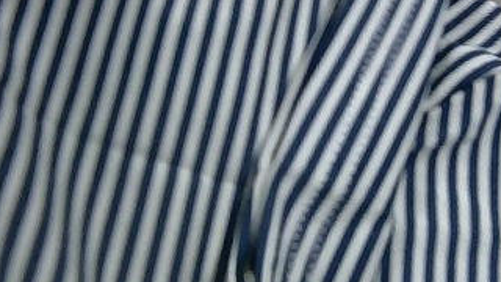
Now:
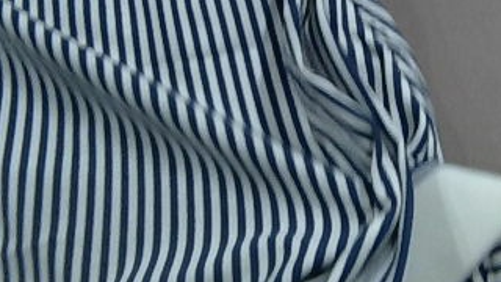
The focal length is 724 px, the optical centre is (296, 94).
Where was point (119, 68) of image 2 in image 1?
moved
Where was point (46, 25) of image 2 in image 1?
moved
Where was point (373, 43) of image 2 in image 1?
out of view
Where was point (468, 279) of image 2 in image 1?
out of view
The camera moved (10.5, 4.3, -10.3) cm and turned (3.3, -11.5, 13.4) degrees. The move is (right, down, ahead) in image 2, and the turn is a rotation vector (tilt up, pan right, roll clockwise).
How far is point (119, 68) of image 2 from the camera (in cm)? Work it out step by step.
Same point in image 1: it moved, so can't triangulate
Estimated depth ~ 28.3 cm
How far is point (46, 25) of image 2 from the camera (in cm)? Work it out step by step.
Same point in image 1: it moved, so can't triangulate
Estimated depth ~ 29.8 cm
